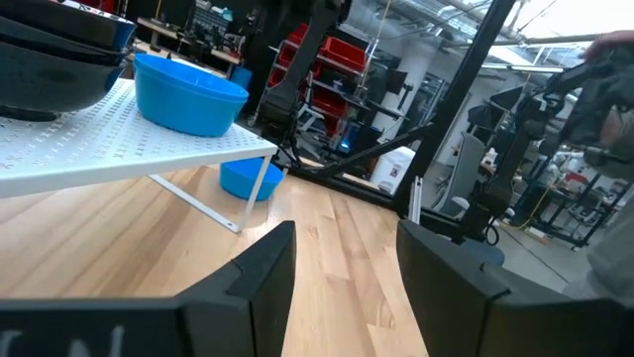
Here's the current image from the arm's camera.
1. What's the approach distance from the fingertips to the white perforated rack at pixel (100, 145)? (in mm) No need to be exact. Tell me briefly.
131 millimetres or so.
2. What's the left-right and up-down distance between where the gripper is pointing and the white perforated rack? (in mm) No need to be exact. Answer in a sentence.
Jog 171 millimetres to the left and 1 millimetre up.
